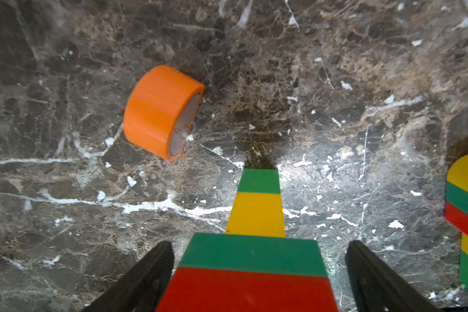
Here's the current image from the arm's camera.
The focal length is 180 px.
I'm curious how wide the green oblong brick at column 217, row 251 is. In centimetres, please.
1.5
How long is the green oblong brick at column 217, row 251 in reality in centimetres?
6.0
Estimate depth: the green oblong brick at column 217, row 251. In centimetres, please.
8.2
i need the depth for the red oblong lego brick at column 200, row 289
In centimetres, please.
6.7
